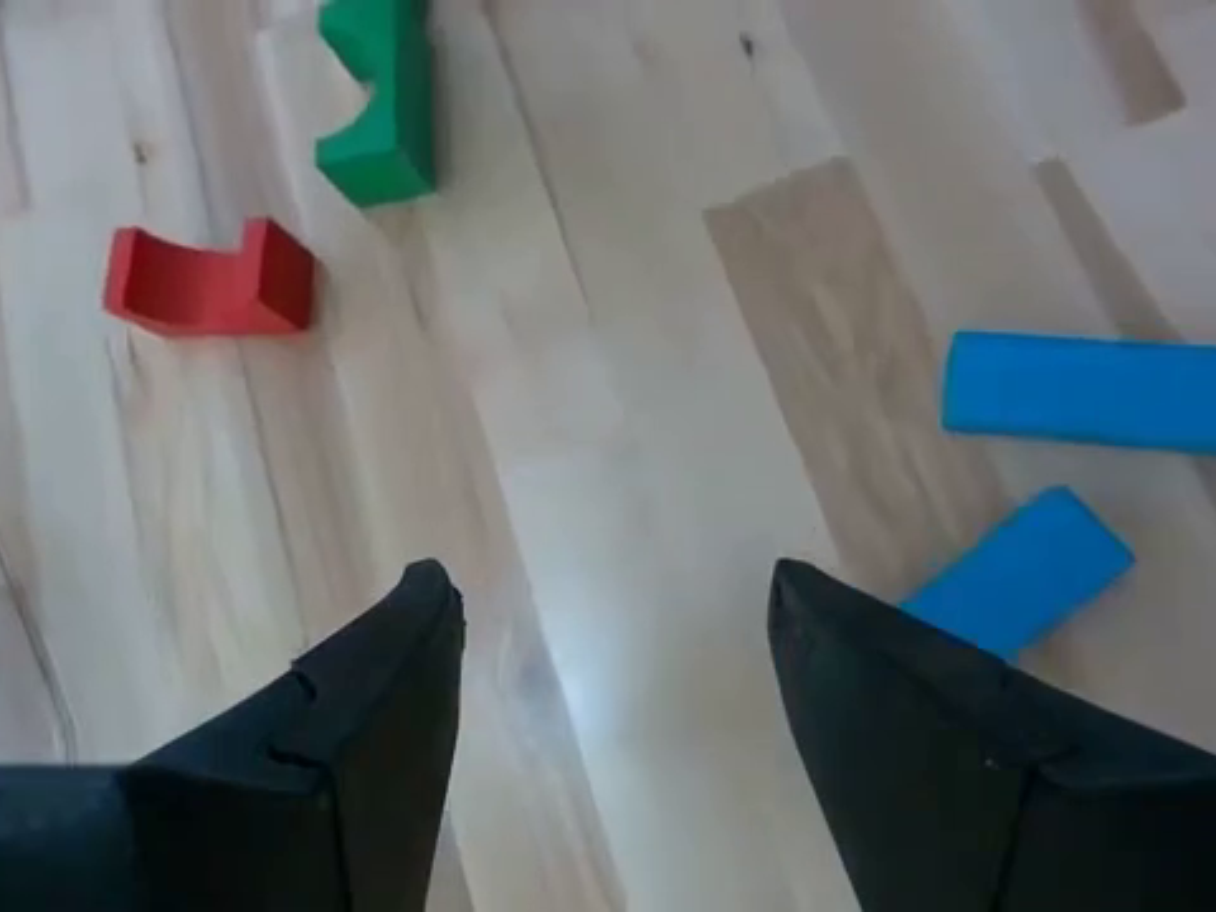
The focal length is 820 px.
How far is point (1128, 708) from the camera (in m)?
0.20
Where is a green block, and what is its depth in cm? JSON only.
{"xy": [376, 155], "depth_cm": 25.8}
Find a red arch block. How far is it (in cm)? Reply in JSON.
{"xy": [191, 292], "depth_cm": 28.7}
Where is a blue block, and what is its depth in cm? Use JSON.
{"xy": [1126, 393], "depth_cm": 20.2}
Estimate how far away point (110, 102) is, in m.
0.33
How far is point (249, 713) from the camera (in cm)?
6.6
